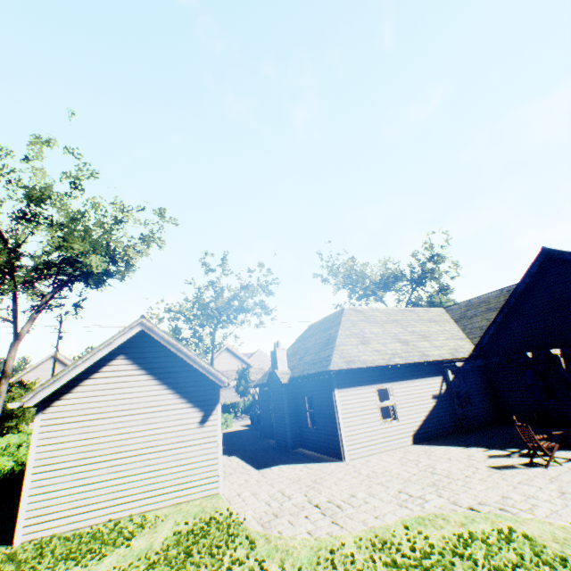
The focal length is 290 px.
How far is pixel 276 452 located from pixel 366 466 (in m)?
5.49

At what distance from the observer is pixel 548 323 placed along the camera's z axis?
1356cm

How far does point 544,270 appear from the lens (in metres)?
13.8

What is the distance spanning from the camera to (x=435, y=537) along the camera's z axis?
5.36 m

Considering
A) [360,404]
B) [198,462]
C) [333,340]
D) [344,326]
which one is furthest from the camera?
[344,326]

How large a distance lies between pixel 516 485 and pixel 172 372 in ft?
33.8

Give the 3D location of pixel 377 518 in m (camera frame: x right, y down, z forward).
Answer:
(2.04, 5.16, 6.32)

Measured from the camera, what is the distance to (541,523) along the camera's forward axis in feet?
17.8

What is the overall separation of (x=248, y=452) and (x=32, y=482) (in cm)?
944

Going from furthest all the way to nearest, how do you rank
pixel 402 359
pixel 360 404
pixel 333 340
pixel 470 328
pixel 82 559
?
1. pixel 470 328
2. pixel 333 340
3. pixel 402 359
4. pixel 360 404
5. pixel 82 559

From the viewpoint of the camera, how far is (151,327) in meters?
9.68

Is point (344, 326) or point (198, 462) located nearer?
point (198, 462)

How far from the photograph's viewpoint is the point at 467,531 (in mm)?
5441

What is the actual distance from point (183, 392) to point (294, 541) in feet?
18.6

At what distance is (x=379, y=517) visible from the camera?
635 cm

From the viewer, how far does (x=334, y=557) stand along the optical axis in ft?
16.8

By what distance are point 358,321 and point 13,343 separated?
24.7 meters

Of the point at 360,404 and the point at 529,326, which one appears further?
the point at 529,326

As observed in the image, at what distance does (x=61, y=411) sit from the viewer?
27.6ft

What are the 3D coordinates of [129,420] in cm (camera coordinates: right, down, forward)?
(-489, 425, 897)

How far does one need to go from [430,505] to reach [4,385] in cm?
2634

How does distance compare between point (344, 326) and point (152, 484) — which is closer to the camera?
point (152, 484)

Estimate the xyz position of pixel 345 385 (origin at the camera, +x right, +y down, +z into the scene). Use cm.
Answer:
(261, 434, 1235)
